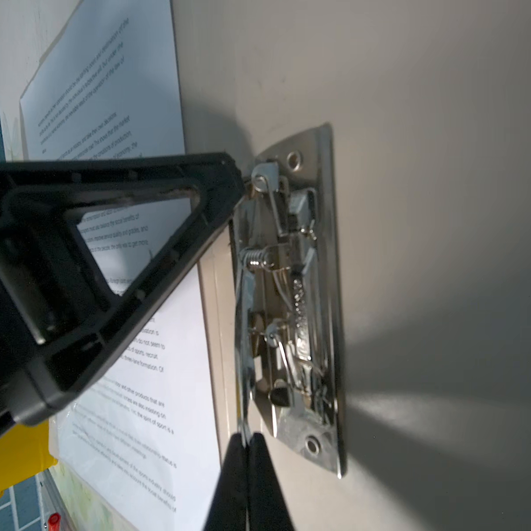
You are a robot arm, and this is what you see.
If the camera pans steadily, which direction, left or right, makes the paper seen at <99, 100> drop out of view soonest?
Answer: right
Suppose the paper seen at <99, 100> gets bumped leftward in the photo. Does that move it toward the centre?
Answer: no
